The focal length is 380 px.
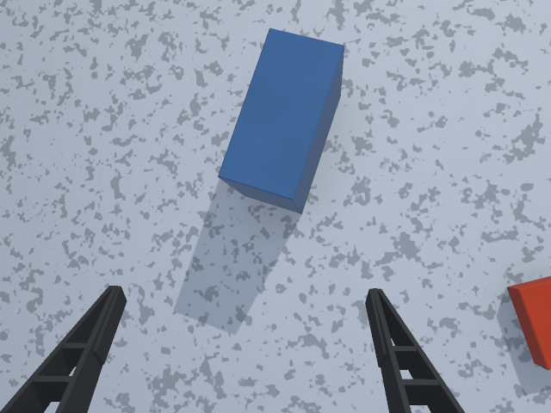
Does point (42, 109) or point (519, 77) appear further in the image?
point (42, 109)

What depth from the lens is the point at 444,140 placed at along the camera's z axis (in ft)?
0.920

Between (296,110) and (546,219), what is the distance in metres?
0.193

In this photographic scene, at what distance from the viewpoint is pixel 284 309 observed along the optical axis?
0.921ft

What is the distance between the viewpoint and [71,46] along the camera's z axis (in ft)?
1.101

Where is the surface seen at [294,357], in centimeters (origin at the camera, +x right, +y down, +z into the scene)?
(1.4, 11.0, 27.5)

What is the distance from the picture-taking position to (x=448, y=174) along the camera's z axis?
27.7 cm

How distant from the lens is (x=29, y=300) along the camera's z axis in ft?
1.016

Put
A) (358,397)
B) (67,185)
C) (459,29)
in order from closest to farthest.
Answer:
(358,397), (459,29), (67,185)

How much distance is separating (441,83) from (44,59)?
0.338 metres

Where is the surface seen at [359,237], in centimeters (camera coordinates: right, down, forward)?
(6.2, 2.3, 28.0)

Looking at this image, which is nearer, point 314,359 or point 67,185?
point 314,359

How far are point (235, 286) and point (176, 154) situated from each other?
117 mm

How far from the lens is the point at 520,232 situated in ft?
0.870

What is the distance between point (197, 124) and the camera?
0.309 meters

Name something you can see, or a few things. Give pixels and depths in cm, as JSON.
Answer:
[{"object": "box", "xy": [285, 120], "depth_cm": 22.2}]

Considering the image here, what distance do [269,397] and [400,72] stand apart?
10.35 inches

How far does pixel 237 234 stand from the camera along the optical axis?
29.3cm
